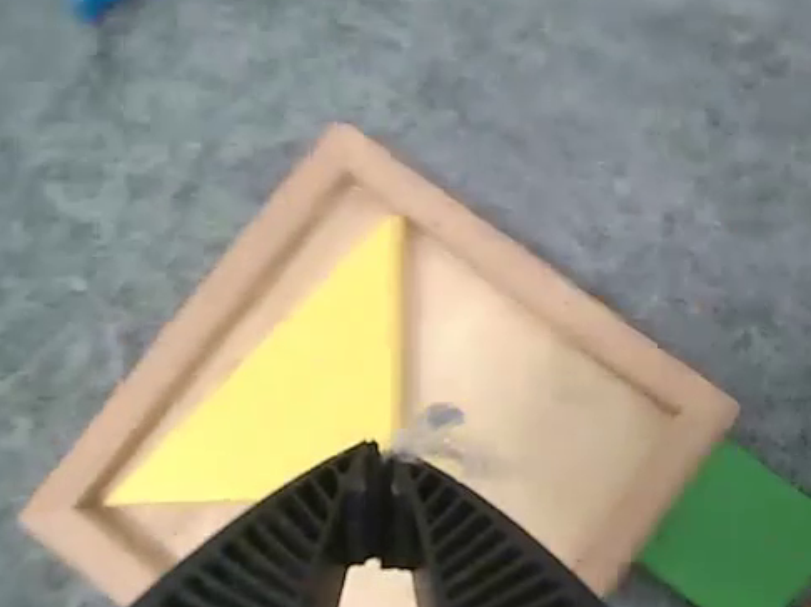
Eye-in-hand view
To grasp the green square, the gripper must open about 1.4 in.
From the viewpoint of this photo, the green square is 7.0 in away.
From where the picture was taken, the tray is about 7.7 in away.
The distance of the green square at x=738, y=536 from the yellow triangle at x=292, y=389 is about 4.5 in.
